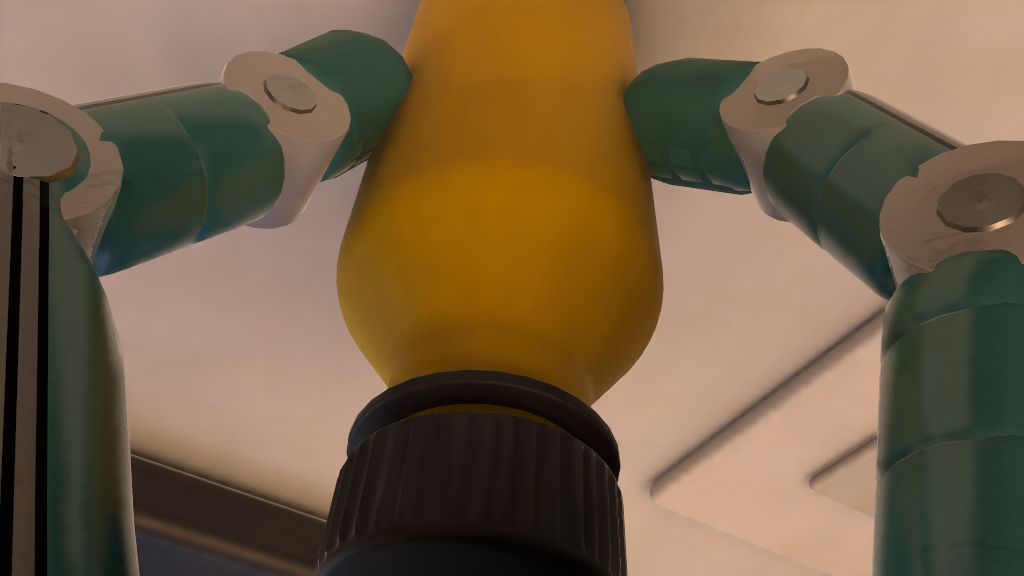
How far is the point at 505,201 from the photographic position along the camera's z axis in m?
0.09

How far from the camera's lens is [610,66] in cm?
12.4

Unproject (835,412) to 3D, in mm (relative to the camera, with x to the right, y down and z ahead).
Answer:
(92, 35, 230)

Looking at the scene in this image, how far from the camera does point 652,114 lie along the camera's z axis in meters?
0.11

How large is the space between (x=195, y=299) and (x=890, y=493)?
0.20 metres

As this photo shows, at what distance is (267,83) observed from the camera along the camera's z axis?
98 mm

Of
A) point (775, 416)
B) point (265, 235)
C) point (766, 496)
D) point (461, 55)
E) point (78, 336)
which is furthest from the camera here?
point (766, 496)

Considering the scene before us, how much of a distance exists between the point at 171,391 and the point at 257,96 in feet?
0.59

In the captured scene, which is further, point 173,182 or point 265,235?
point 265,235

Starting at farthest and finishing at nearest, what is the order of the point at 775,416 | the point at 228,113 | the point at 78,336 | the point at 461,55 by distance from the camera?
the point at 775,416 > the point at 461,55 > the point at 228,113 > the point at 78,336

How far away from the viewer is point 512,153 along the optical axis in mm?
95

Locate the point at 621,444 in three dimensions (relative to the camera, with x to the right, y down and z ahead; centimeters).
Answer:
(3.5, 5.0, 25.8)

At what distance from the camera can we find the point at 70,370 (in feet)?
0.20

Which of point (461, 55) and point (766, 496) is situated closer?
point (461, 55)

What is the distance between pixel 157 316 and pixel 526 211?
0.557ft

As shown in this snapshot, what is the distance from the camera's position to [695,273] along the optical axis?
20.7 centimetres

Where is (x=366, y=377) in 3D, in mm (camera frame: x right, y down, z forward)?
(-43, 27, 241)

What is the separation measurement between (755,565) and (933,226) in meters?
0.26

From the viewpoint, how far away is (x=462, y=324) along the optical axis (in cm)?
8.9

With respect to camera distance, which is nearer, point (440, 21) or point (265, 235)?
point (440, 21)

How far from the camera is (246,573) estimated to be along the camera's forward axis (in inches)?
10.83

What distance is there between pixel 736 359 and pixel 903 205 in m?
0.15

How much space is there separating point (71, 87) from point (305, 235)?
0.06 meters
